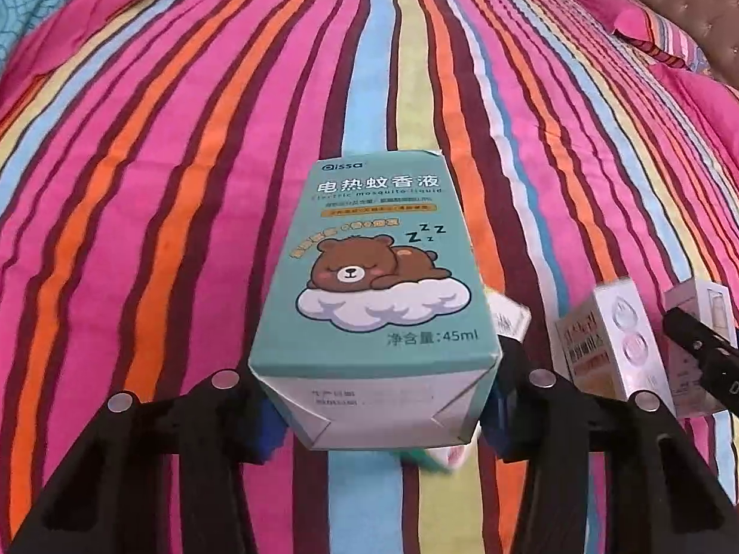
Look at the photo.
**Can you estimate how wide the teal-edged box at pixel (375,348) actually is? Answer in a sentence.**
The width of the teal-edged box at pixel (375,348) is 5.3 centimeters.

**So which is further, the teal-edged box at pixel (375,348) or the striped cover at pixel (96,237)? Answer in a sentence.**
Comparing how far the teal-edged box at pixel (375,348) and the striped cover at pixel (96,237) are from the camera, the farther is the striped cover.

